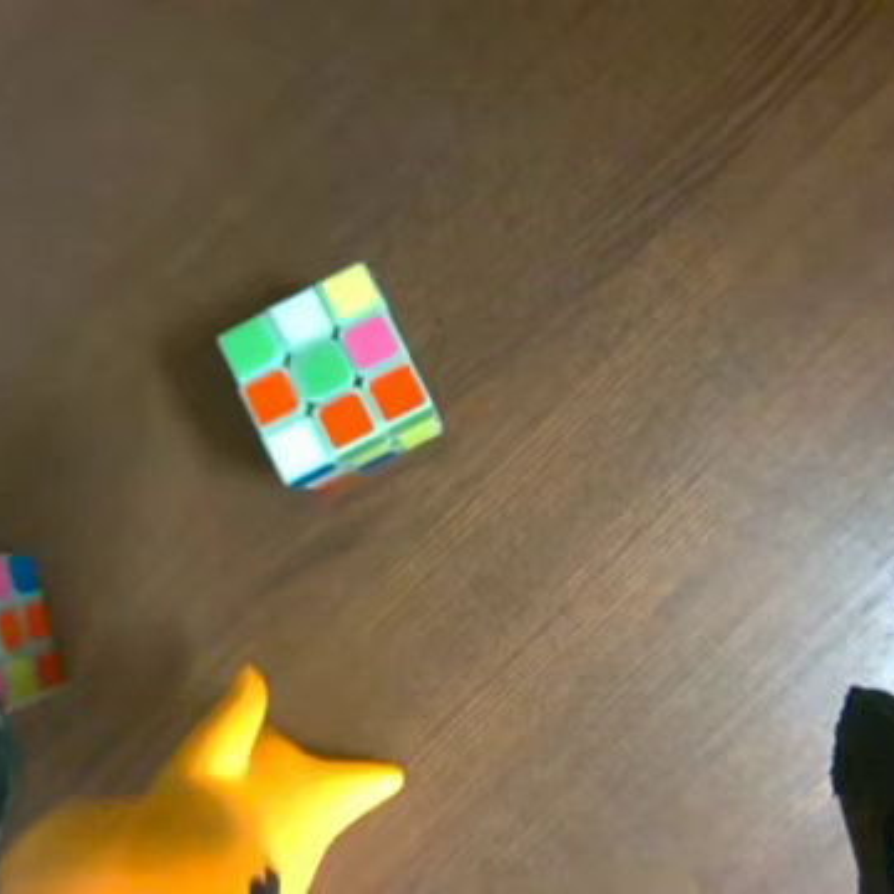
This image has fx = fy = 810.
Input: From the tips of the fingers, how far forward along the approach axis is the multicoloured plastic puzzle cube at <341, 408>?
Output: 6.9 inches
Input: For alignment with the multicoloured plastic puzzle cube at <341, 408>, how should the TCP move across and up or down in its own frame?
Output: Left 0.8 inches and down 1.1 inches
